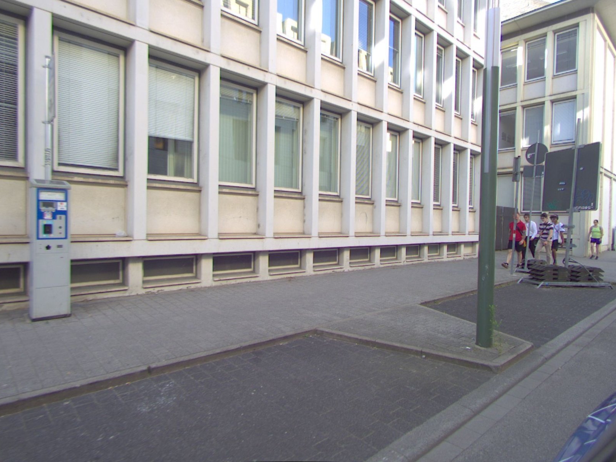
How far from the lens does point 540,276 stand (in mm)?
10036

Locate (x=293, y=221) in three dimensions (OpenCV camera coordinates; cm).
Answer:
(-32, -20, 849)

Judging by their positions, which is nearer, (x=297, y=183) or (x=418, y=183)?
(x=297, y=183)

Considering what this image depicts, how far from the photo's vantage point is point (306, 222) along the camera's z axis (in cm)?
872

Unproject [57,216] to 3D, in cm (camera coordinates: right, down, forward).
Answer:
(-311, -17, 462)

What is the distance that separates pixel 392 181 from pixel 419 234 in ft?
5.89

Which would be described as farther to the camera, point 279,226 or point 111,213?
point 279,226

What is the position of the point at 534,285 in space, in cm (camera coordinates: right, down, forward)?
(558, 128, 966)

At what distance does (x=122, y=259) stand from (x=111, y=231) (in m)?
0.48

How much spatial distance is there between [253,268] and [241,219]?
1.01 meters

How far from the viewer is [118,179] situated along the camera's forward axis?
586 centimetres

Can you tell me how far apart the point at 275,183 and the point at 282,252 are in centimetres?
154

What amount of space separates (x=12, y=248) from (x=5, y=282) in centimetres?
53

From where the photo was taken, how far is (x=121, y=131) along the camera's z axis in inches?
235

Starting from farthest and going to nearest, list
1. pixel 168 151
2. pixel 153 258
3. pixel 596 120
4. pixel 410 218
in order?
pixel 596 120 > pixel 410 218 > pixel 168 151 > pixel 153 258

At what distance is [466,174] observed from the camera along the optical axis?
14163mm

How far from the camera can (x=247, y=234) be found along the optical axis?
24.0ft

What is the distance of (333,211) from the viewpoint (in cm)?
937

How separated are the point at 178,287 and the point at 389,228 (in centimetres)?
648

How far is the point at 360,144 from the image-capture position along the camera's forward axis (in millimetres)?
10298

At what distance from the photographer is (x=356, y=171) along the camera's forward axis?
1009cm

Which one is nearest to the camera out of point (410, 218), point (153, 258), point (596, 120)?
point (153, 258)

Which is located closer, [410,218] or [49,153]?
[49,153]
